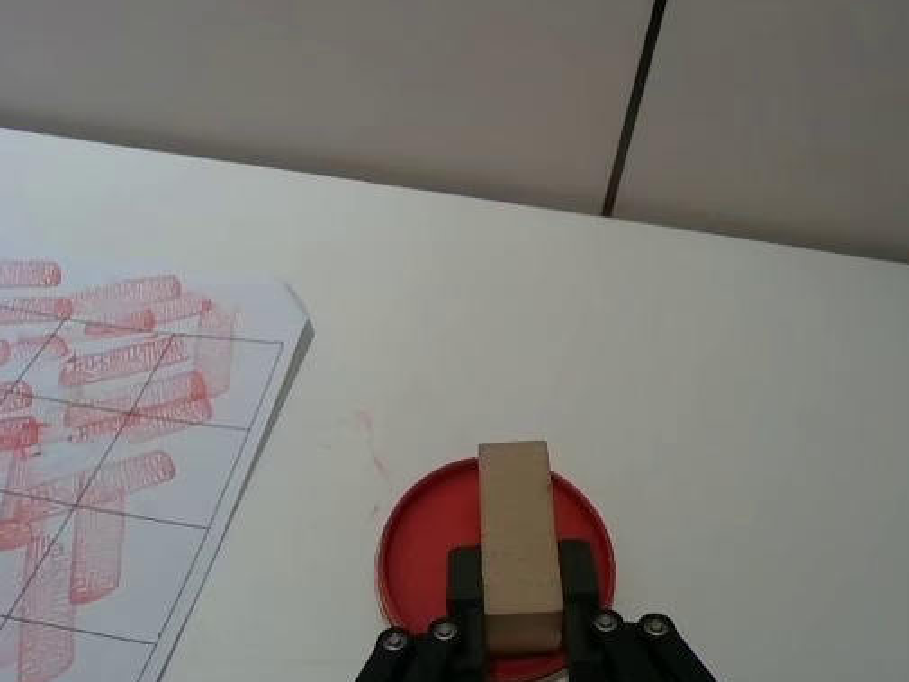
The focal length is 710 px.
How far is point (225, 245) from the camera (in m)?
0.264
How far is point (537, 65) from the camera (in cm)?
28.7
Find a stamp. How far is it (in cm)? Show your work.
Position in the image: (521, 538)
Opposite edges: (514, 441), (525, 653)
Size in the image = sqrt((525 - 514)^2 + (653 - 441)^2) = 212 px
Actual size: about 5.1 cm
Distance = focal length * actual size / size in the image = 710 * 5.1 / 212 = 17.1 cm
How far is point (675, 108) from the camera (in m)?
0.293
